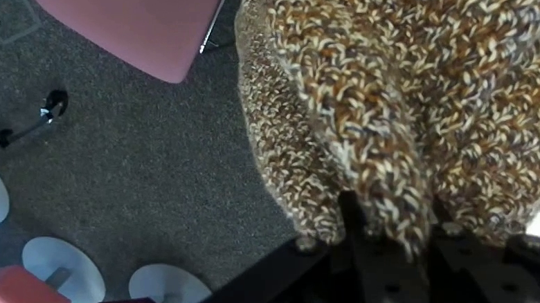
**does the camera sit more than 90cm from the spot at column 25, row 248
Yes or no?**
yes

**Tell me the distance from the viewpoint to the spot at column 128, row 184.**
approx. 193cm

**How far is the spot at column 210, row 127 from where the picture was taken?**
approx. 169cm

